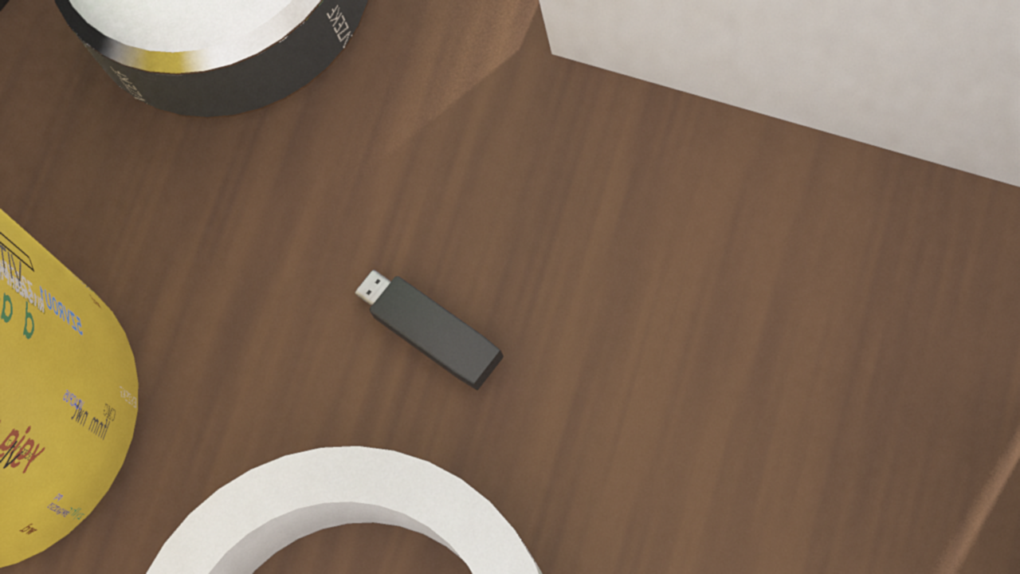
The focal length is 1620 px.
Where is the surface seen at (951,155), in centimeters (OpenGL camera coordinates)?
(11.2, 3.3, -41.1)

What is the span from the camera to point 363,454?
0.39m

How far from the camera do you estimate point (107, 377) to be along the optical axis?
39.9cm

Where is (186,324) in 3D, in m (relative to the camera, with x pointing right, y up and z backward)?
(-0.086, -0.010, -0.431)

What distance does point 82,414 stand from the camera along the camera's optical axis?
38.6 centimetres

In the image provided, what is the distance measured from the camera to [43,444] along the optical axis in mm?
373

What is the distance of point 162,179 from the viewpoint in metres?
0.45

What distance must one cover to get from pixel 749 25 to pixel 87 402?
182 millimetres

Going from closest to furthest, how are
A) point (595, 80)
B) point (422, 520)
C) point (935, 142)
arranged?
1. point (422, 520)
2. point (935, 142)
3. point (595, 80)

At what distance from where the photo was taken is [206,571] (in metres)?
0.38

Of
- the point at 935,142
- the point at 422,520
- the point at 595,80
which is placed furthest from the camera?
the point at 595,80

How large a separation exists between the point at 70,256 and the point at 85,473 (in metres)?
0.07

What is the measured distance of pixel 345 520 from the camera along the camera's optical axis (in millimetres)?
403

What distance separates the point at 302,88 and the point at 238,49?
0.03 metres

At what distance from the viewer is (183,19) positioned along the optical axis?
42.3cm

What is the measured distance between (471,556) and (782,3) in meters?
0.15

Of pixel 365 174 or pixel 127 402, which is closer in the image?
pixel 127 402

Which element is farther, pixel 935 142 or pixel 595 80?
pixel 595 80

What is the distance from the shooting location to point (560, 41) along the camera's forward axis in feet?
1.43

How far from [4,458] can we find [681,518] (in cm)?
15.9

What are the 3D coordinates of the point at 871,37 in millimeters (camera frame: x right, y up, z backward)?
(83, 57, -371)

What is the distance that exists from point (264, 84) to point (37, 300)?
0.334ft

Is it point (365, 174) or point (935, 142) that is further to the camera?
point (365, 174)
